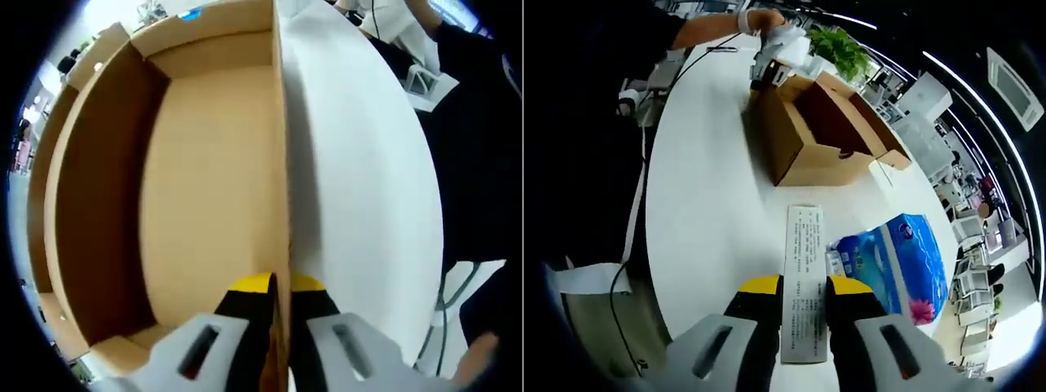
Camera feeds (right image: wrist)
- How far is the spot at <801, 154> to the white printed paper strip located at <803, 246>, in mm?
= 126
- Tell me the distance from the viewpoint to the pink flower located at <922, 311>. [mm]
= 115
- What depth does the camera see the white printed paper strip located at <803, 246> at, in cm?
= 11.2
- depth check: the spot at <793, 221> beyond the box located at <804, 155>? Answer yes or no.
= No.
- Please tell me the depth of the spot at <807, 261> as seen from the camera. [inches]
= 4.2
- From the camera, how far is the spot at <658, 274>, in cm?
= 12.5
